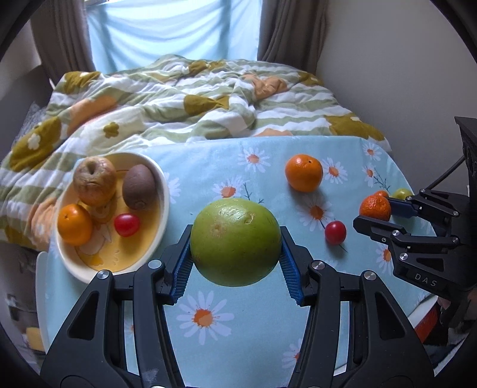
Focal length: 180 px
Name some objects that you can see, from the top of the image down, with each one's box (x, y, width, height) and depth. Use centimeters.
1. yellow plate: [55, 152, 115, 131]; 18.6 cm
2. wrinkled apple: [73, 156, 44, 51]; 18.3 cm
3. brown kiwi: [122, 164, 35, 46]; 20.5 cm
4. red cherry tomato: [114, 213, 26, 24]; 18.8 cm
5. red cherry tomato: [325, 221, 21, 24]; 20.8 cm

